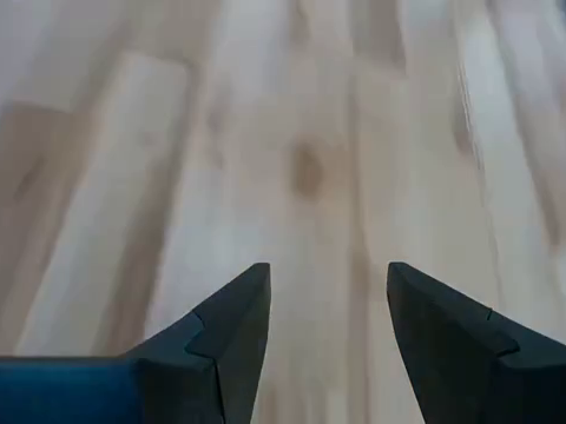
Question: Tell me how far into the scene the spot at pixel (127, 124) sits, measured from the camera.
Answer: 0.20 metres

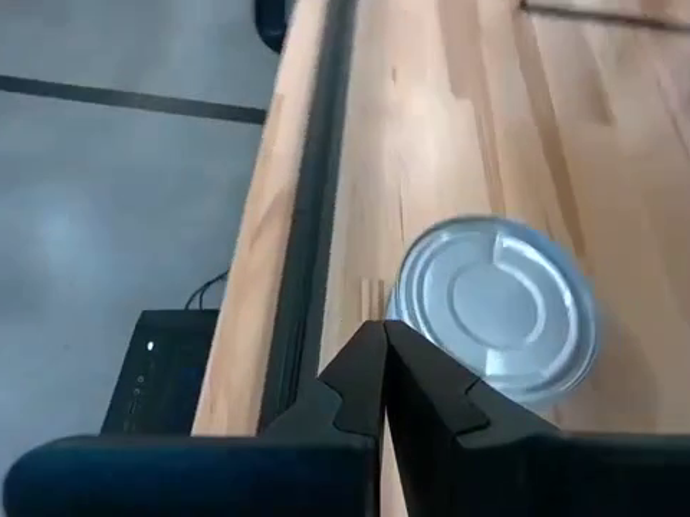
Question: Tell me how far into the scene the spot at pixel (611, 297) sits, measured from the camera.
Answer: 0.24 metres

